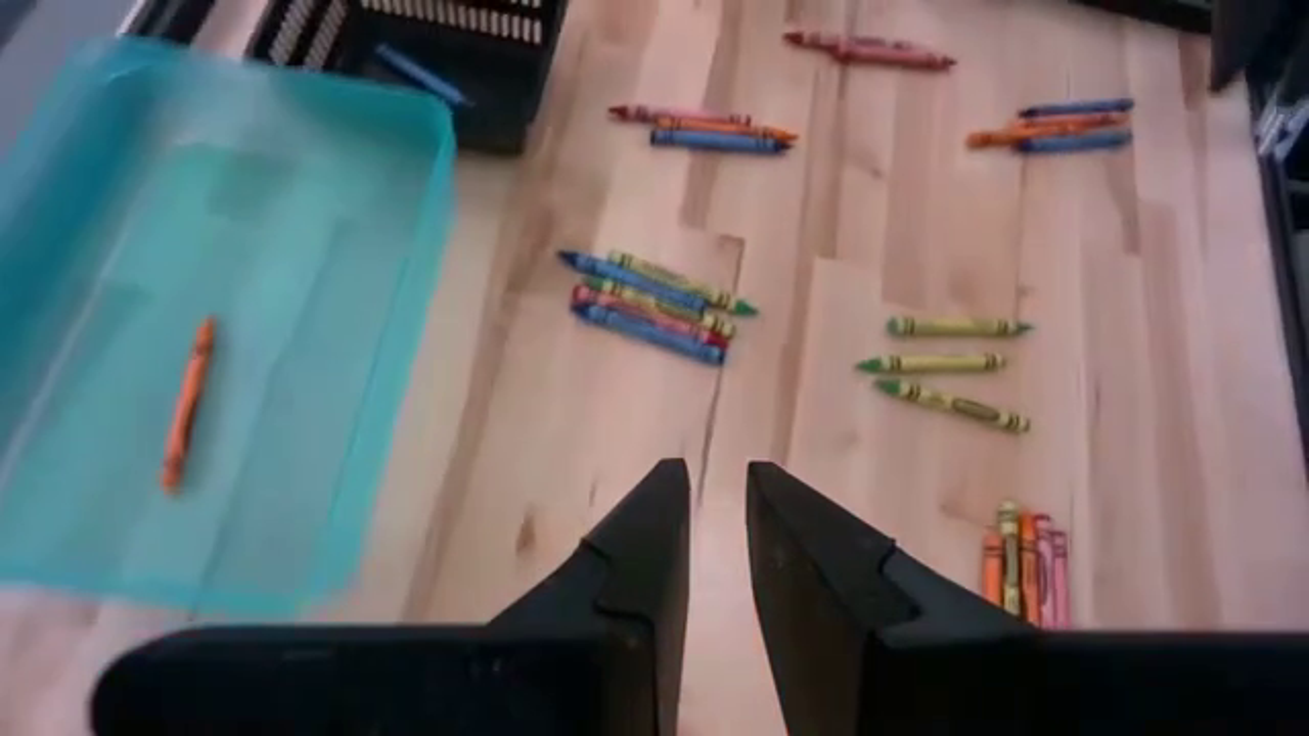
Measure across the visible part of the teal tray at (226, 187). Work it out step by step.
Real span ≈ 26.5 cm
Edge pixels: (156, 601), (246, 65)
Span in pixels = √((246 − 156)² + (601 − 65)²) = 544 px
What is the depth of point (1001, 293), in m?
0.41
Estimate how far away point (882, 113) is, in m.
0.45
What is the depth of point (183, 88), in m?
0.35
